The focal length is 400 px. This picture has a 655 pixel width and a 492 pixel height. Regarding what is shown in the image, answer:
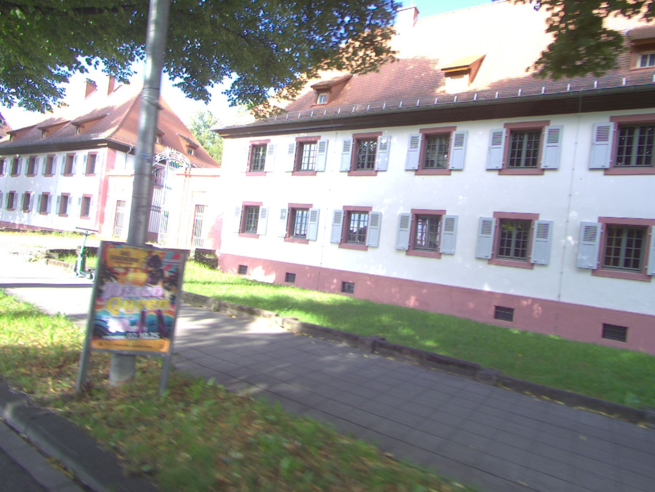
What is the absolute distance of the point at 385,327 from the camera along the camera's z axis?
8.21m

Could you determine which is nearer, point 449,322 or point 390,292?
point 449,322

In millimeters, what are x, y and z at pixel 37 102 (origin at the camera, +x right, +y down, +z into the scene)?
(-9150, -4348, 13189)

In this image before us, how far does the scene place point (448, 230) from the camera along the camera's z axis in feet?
48.0

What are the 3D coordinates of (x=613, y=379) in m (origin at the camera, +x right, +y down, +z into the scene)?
(4.32, 1.94, 5.92)

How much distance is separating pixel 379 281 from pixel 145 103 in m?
13.2

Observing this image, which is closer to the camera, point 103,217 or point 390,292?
point 390,292

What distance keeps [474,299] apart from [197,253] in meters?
13.1

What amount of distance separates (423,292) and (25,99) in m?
14.6

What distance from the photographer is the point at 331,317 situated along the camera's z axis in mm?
8384

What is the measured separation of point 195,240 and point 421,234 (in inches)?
524

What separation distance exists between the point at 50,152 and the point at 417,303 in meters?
32.5

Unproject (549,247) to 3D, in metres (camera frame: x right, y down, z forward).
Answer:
(7.12, 0.03, 12.76)

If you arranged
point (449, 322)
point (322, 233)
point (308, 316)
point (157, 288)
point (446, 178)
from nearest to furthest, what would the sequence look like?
point (157, 288) < point (308, 316) < point (449, 322) < point (446, 178) < point (322, 233)

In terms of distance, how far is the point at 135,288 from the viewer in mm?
3470

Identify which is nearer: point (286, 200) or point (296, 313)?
point (296, 313)

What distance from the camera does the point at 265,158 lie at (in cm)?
2040

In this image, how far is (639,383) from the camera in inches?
234

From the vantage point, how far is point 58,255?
13.7m

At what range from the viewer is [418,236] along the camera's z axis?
51.9 ft

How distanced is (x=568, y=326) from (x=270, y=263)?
12415mm

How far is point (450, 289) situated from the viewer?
567 inches

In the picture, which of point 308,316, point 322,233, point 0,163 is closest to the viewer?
point 308,316
